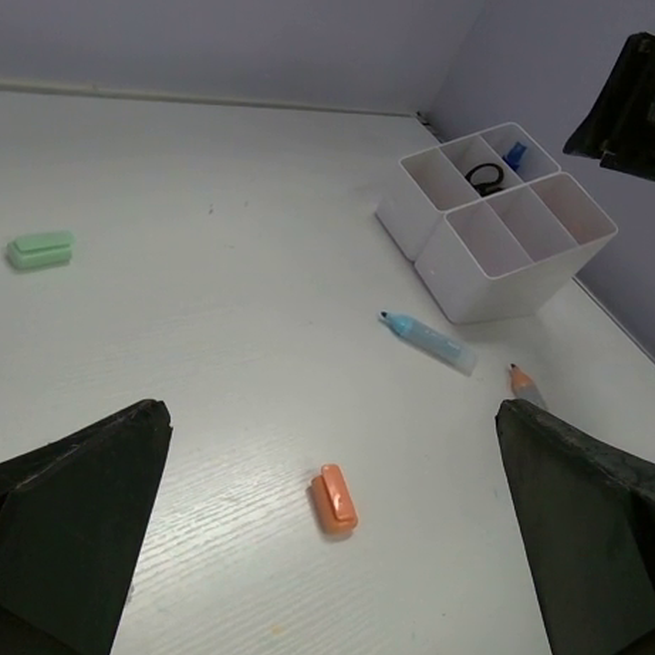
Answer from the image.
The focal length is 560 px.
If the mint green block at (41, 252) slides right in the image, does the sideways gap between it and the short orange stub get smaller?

yes

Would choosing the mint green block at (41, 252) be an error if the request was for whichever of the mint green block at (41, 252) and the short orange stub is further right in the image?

yes

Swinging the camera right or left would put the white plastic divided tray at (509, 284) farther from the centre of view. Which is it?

left

